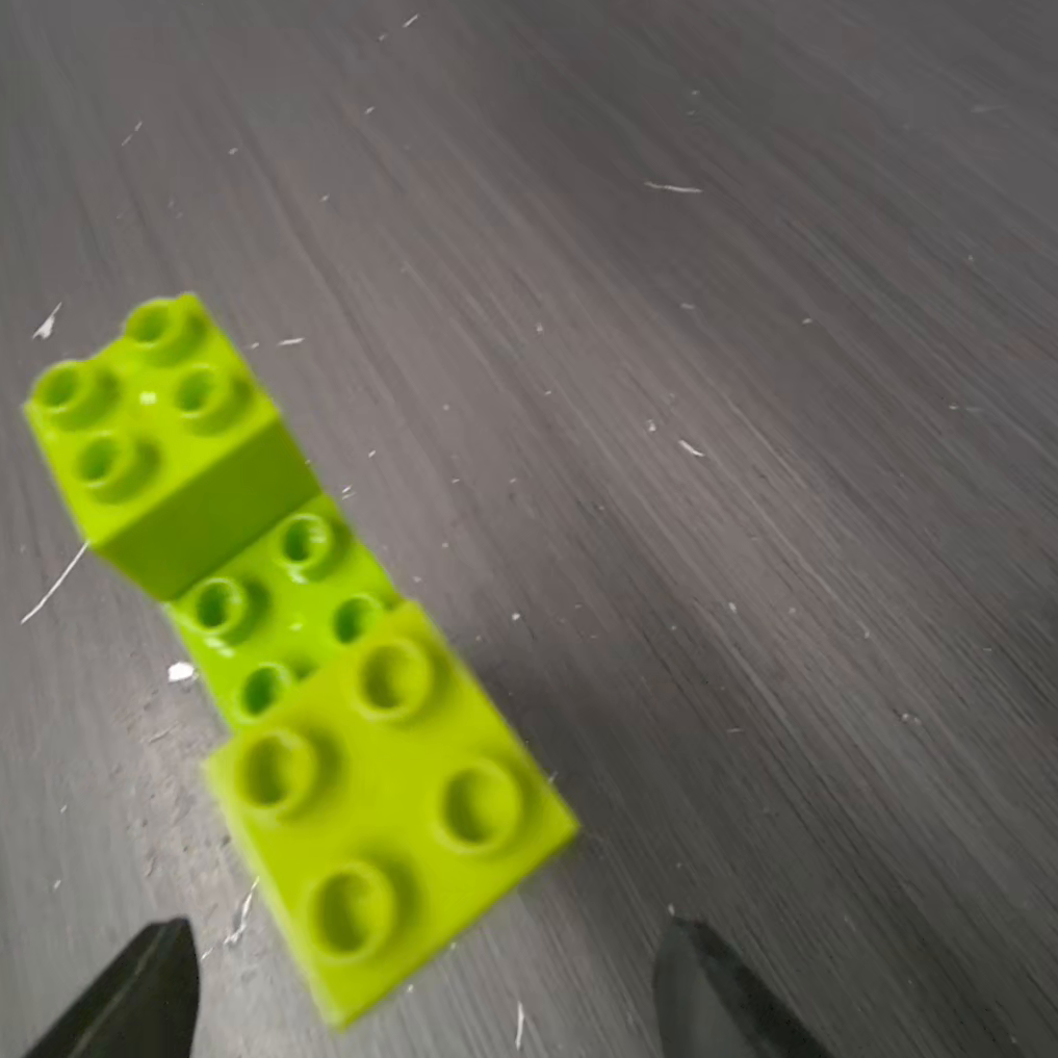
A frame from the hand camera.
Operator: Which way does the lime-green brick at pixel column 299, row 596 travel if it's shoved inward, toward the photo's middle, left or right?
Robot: right
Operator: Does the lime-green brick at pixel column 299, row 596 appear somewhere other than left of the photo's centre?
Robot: no
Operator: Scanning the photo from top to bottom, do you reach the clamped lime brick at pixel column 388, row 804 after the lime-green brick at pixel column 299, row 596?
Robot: yes
